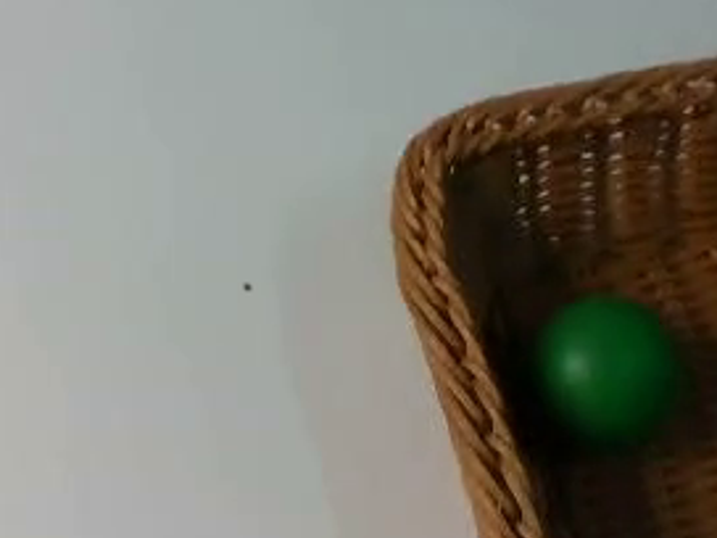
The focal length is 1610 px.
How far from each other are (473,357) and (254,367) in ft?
0.279

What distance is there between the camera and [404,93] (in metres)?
0.537

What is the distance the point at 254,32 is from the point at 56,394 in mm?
144

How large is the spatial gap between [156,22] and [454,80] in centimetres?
10.3

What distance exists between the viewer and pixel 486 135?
1.518 feet

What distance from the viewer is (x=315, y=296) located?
500 mm

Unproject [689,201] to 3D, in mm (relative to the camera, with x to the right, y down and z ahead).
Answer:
(101, -21, 494)

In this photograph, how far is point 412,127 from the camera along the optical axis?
53.1cm

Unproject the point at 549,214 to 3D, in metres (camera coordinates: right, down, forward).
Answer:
(0.058, -0.016, 0.486)

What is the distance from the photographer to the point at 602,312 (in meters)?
0.460

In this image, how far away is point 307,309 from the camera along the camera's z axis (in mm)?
498

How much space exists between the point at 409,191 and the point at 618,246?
81 mm

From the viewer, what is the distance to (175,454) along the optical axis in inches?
18.71

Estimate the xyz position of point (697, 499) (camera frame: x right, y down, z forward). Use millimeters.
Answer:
(98, 67, 468)

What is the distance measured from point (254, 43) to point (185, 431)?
0.141 metres

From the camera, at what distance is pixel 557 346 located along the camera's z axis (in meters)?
0.458

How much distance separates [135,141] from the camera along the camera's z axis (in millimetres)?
525

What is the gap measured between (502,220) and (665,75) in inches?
2.53
